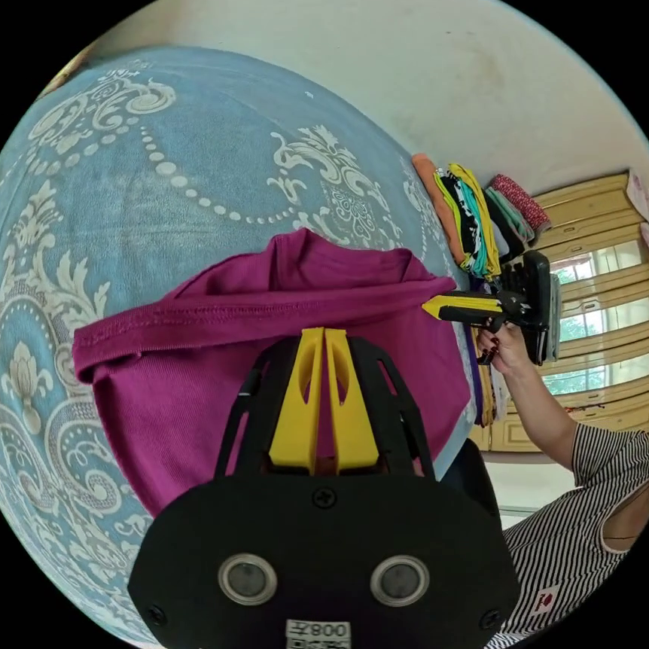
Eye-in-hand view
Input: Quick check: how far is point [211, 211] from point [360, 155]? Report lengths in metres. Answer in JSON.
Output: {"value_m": 0.447}
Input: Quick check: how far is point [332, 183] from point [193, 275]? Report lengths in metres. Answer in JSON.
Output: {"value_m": 0.301}
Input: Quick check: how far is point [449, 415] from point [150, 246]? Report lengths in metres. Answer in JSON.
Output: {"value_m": 0.599}
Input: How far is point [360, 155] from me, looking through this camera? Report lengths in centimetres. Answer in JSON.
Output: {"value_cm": 44.1}
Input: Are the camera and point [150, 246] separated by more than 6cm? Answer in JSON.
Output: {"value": true}
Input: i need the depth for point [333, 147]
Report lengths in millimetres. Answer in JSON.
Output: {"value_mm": 371}
